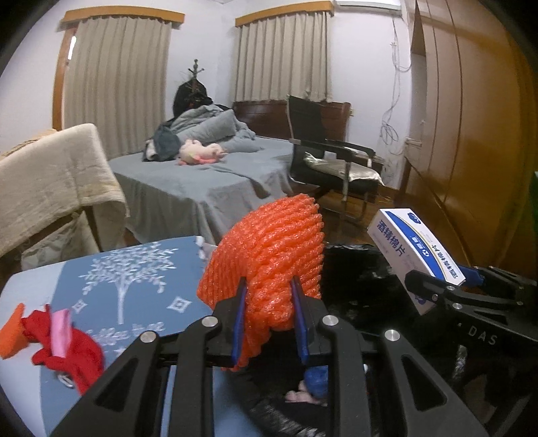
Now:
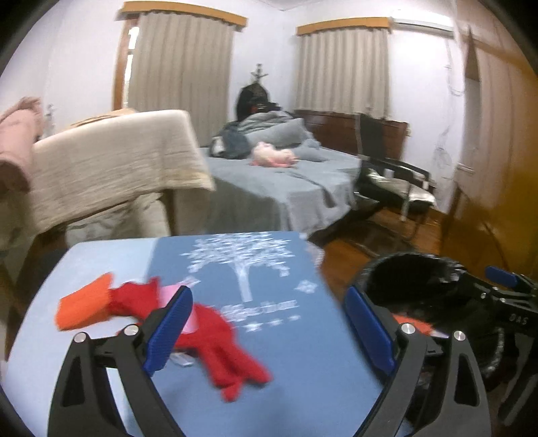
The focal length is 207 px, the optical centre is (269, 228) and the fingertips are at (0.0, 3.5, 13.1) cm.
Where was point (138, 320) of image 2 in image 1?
[43, 345]
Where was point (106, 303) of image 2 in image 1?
[21, 332]
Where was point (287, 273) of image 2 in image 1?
[163, 289]
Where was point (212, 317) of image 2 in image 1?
[85, 342]
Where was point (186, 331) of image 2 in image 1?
[62, 356]
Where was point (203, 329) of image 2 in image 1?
[73, 354]
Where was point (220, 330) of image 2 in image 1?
[87, 354]
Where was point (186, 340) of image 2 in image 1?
[61, 364]
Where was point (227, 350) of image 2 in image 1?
[86, 375]
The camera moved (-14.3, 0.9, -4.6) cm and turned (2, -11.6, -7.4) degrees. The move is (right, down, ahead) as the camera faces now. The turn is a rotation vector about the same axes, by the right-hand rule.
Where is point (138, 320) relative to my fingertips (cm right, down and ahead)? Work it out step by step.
Match in image 1: (43, 345)
Lens distortion: too large to triangulate
Depth by eye ≈ 22.5 cm
Right of the camera ≈ -18.2 cm
Down from the camera ≈ 12.7 cm
Offset = (right, down, depth) - fingertips = (-18.2, 12.7, 22.5) - (0.0, 3.5, 13.1) = (-18.2, 9.2, 9.4) cm
Between the fingers? no
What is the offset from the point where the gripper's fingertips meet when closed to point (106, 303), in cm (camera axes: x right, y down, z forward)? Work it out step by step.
Match in image 1: (21, 332)
Lens distortion: too large to triangulate
Depth by eye ≈ 20.2 cm
Right of the camera ≈ -22.2 cm
Down from the camera ≈ 10.2 cm
Offset = (right, down, depth) - fingertips = (-22.2, 10.2, 20.2) - (0.0, 3.5, 13.1) = (-22.2, 6.7, 7.1) cm
Between the fingers? no
